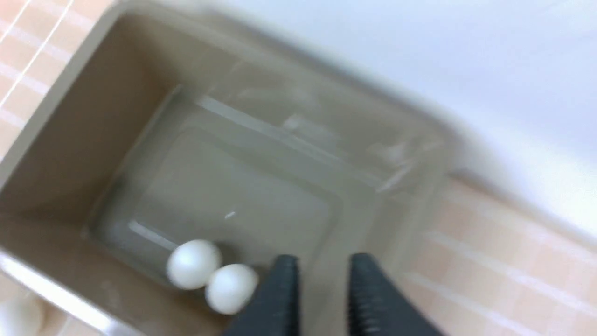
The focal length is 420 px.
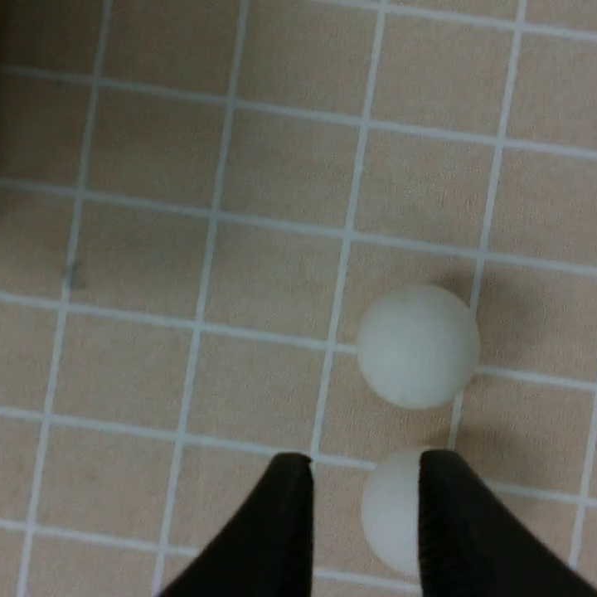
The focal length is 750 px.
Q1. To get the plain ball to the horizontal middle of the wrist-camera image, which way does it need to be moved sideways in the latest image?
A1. left

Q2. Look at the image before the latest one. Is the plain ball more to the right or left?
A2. left

